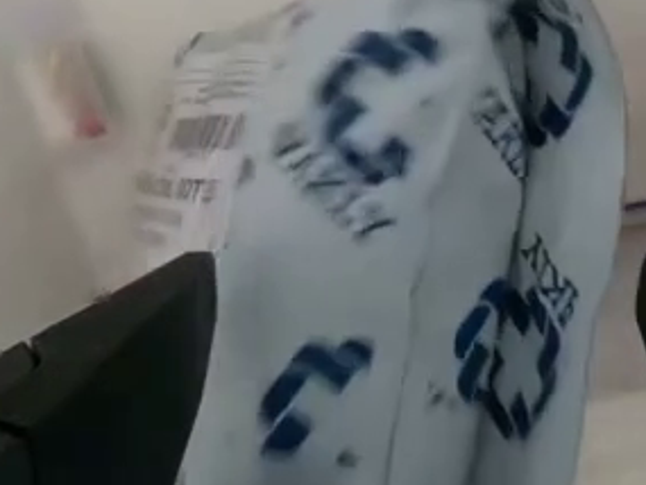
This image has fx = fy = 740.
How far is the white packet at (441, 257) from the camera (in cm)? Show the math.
True size ≈ 5.9 cm
Endpoints: (228, 223), (606, 284)
Apparent size = √((606 - 228)² + (284 - 223)²) = 383 px
Depth = focal length · true size / apparent size = 740 · 5.9 / 383 = 11.4 cm
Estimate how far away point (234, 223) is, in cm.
11.7
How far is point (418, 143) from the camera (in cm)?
10.7
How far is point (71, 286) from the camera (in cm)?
27.6
